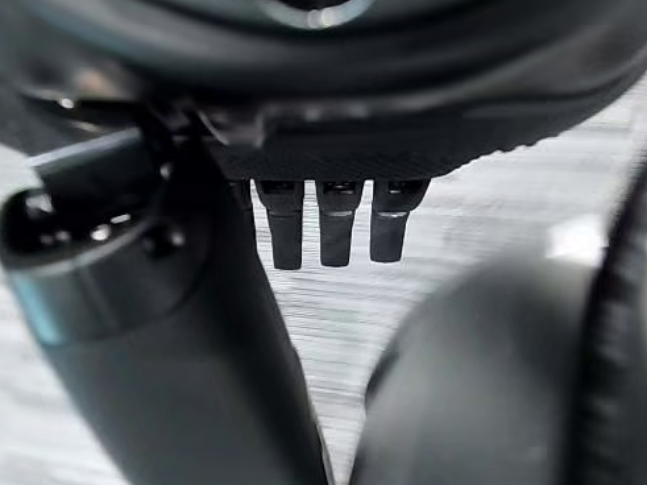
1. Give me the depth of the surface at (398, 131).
8.0 cm
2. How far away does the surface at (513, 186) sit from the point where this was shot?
56.7 cm
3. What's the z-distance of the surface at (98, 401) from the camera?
5.9 cm
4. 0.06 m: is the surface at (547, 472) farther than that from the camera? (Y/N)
Y
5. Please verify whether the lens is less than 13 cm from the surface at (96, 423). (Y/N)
Y
